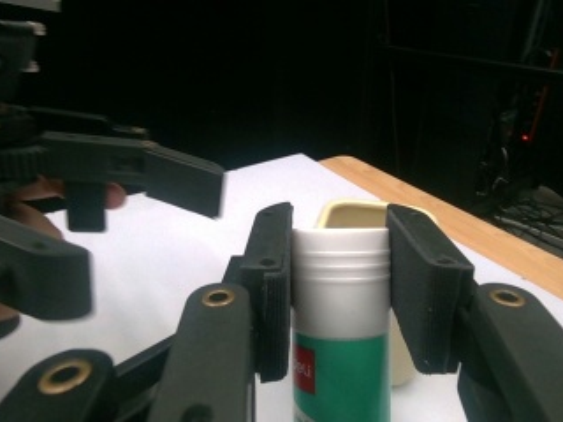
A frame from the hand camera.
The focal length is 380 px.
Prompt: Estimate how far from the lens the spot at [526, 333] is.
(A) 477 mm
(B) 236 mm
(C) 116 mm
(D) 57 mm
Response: (D)

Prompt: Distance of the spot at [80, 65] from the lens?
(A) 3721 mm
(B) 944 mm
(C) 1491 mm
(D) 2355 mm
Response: (B)

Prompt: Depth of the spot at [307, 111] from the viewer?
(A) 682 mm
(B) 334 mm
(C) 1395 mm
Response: (C)

